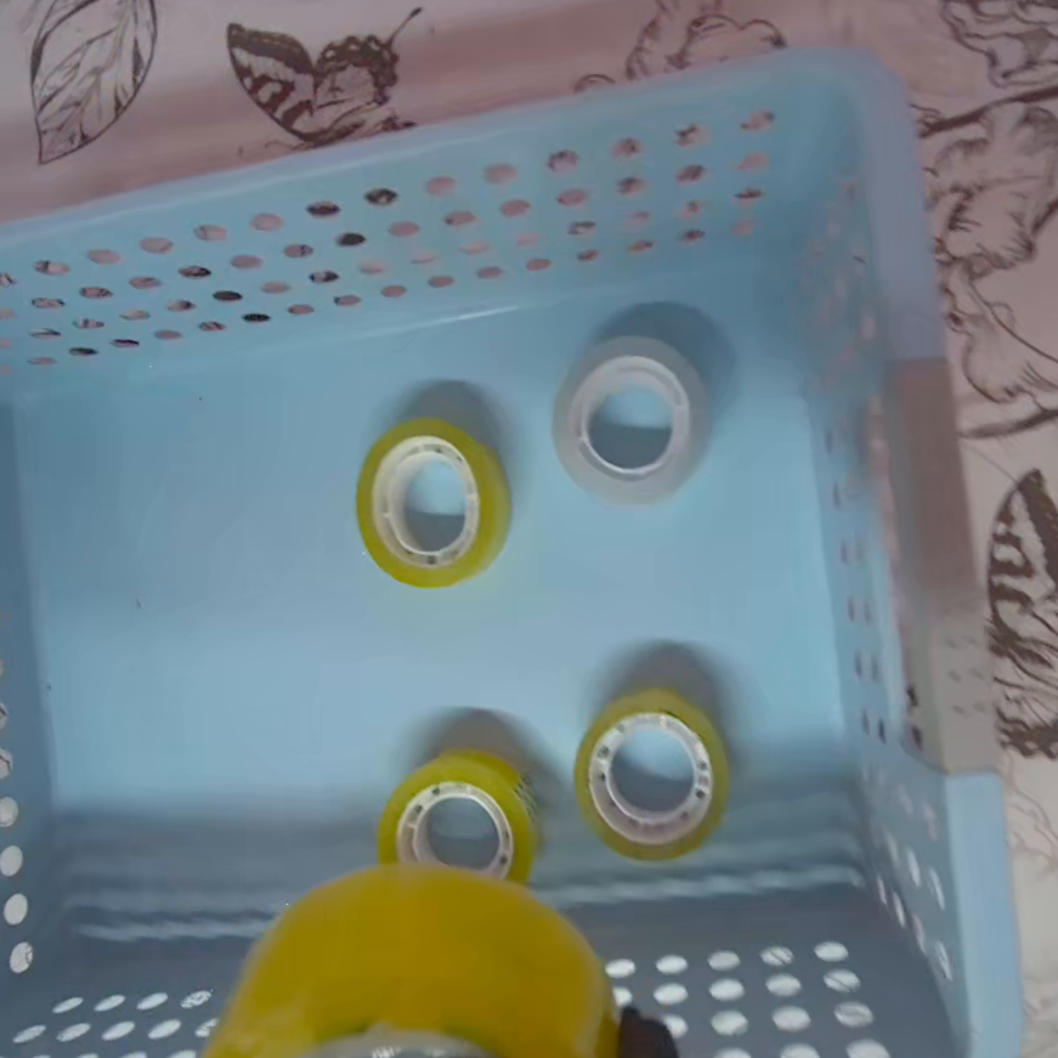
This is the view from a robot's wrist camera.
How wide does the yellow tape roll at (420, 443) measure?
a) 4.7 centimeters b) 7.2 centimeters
a) 4.7 centimeters
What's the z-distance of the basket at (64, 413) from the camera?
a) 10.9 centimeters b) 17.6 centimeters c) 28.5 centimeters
c) 28.5 centimeters
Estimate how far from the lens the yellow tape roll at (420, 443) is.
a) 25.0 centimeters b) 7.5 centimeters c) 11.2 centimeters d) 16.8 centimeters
a) 25.0 centimeters
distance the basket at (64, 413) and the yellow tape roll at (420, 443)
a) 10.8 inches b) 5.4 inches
b) 5.4 inches
